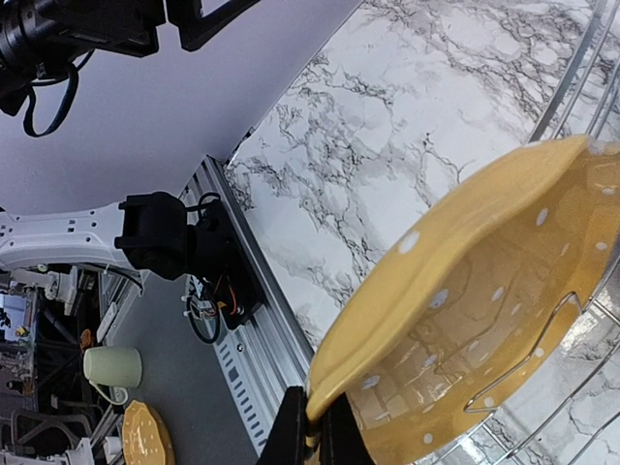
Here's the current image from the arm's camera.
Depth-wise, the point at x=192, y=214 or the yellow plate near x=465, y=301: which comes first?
The yellow plate near x=465, y=301.
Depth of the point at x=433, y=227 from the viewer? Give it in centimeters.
8.0 centimeters.
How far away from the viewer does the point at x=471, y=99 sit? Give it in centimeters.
26.9 centimeters.
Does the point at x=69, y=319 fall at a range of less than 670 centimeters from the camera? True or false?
True.
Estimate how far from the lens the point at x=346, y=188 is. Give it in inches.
13.5 inches.
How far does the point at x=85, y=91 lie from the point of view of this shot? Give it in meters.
0.395 meters.
